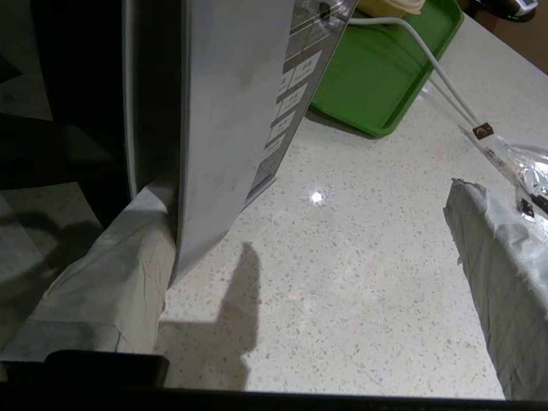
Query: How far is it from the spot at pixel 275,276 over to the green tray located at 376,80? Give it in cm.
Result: Roughly 27.2 cm.
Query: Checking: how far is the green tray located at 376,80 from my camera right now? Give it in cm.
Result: 42.3 cm, roughly.
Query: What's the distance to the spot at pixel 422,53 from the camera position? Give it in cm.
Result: It's 47.0 cm away.
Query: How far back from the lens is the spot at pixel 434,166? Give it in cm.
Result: Depth: 39.1 cm.
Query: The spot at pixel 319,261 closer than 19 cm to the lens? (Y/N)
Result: N
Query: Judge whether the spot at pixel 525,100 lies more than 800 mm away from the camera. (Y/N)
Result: N
